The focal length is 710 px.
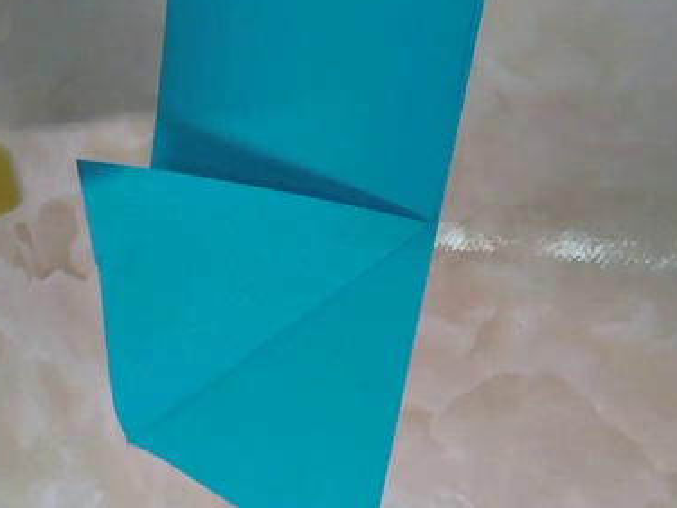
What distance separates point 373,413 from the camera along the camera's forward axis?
0.167 meters

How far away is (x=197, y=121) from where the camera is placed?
7.87 inches

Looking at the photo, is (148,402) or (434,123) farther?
(148,402)

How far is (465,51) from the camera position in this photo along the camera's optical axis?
0.148 meters

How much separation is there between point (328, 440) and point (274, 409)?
1.9 cm

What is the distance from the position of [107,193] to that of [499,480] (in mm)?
148

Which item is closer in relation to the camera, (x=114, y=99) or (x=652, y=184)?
(x=652, y=184)

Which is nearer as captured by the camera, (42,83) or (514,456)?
(514,456)

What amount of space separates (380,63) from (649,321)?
3.16 inches

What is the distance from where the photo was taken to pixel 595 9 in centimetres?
13.1

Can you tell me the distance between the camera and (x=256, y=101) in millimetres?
185

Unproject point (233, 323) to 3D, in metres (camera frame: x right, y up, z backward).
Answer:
(-0.028, -0.019, -0.195)

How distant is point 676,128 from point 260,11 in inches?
4.19

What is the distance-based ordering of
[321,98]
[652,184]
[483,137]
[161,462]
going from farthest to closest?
[161,462] → [321,98] → [483,137] → [652,184]

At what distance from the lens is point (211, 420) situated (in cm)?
20.3

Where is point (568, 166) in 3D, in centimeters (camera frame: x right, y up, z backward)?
(4.4, 1.7, -13.5)

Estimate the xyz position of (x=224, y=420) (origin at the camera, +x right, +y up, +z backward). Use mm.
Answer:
(-32, -47, -199)

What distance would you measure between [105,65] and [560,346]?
16.2 cm

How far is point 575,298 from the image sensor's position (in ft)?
0.443

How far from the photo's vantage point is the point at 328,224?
0.566ft

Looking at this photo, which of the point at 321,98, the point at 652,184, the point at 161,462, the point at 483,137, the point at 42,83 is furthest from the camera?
the point at 42,83

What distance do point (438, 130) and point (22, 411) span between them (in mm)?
203

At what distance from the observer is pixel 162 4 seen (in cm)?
20.6
